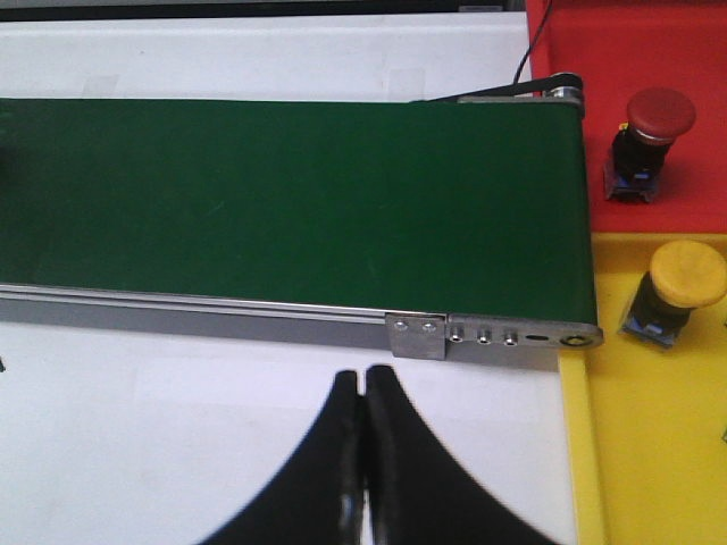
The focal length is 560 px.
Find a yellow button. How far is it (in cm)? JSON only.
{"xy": [680, 285], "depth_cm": 28.9}
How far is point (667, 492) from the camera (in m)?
0.314
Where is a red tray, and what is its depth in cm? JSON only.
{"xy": [636, 47], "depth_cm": 46.4}
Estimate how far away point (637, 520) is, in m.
0.309
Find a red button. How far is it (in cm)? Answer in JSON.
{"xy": [653, 130], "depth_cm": 33.4}
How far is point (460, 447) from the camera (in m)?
0.340
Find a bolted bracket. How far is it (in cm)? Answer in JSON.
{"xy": [489, 334], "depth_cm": 30.5}
